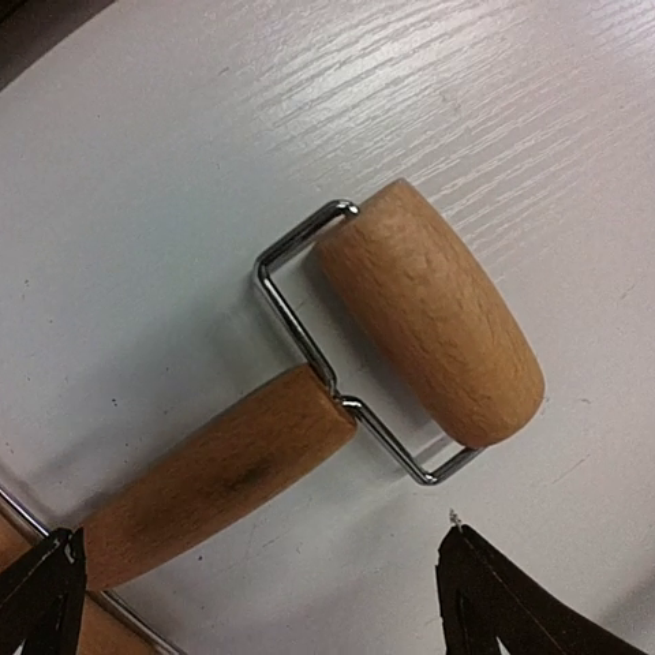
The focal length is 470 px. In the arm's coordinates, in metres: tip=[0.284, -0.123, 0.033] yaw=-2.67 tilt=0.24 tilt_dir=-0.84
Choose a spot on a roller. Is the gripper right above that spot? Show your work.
Roller: at (416, 289)
Going straight down, the gripper lands at: (265, 512)
Gap right in the image ≈ 0.032 m
Gap up in the image ≈ 0.058 m
Image right, in the arm's axes = (cos(yaw), sin(yaw)) = (cos(-2.67), sin(-2.67)) = (-0.891, -0.454)
Image up, in the arm's axes = (-sin(yaw), cos(yaw)) = (0.454, -0.891)
Move = gap right × image right + gap up × image up = 0.032 × (-0.891, -0.454) + 0.058 × (0.454, -0.891) = (-0.002, -0.066) m
New position = tip + move = (0.284, -0.123) + (-0.002, -0.066) = (0.282, -0.189) m
Length of the move = √((-0.002)² + (-0.066)²) = 0.066 m
Lined up (within 0.02 m)? 0.066 ≥ 0.02, so no
